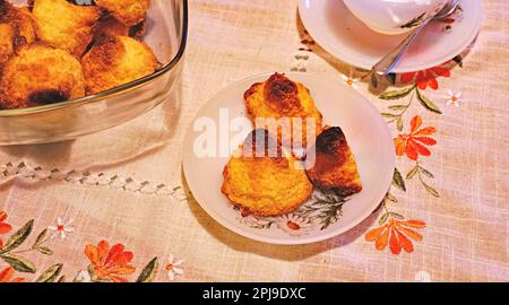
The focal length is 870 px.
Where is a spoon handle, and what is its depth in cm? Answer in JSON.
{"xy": [397, 52], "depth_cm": 66.2}
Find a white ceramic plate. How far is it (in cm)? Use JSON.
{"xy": [335, 114], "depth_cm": 63.4}
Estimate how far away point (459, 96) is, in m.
0.656
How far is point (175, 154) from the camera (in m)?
0.629
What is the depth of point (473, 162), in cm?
61.9
